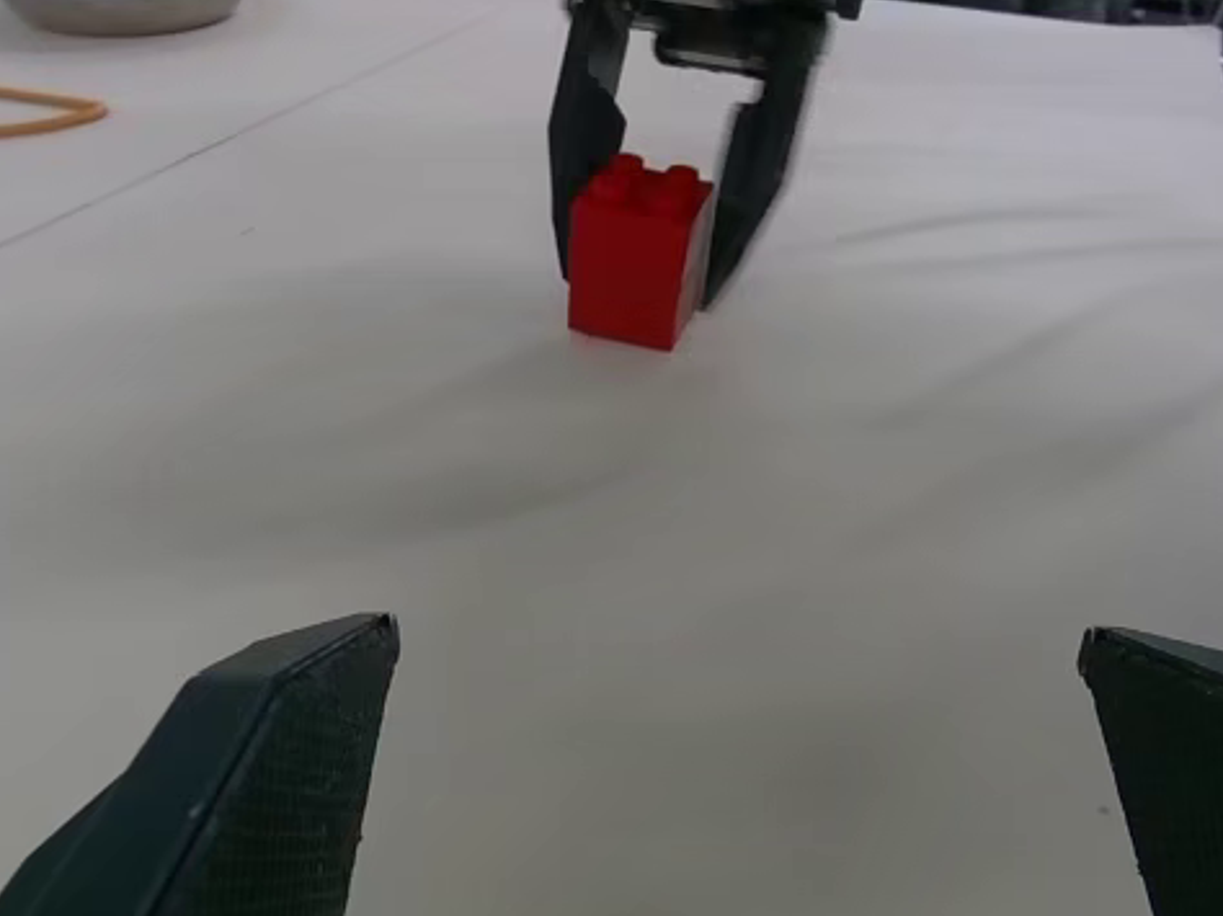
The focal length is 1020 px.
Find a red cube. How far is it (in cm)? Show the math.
Position in the image: (636, 248)
Endpoints: (621, 342), (649, 166)
Size in pixels = sqrt((649 - 621)^2 + (342 - 166)^2) = 178 px
True size: about 4.9 cm
Distance = focal length * true size / size in pixels = 1020 * 4.9 / 178 = 28.1 cm
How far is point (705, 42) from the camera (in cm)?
28.7
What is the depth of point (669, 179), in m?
0.279
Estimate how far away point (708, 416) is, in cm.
26.7
